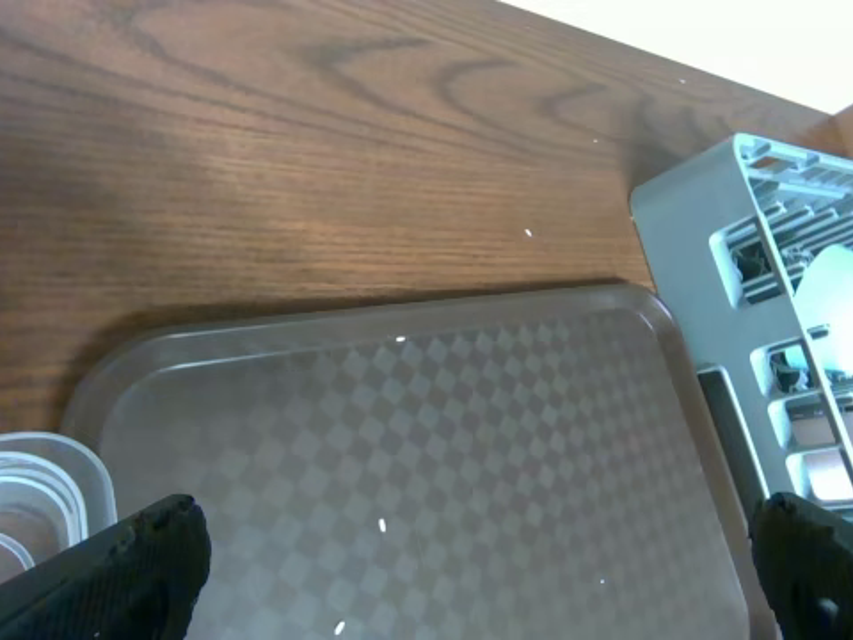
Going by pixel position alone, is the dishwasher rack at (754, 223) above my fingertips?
yes
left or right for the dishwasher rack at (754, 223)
right
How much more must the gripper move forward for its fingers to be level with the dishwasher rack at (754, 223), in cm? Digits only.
36
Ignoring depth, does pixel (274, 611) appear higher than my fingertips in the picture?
no
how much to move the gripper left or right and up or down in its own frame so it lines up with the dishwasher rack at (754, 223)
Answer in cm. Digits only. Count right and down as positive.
(21, 5)
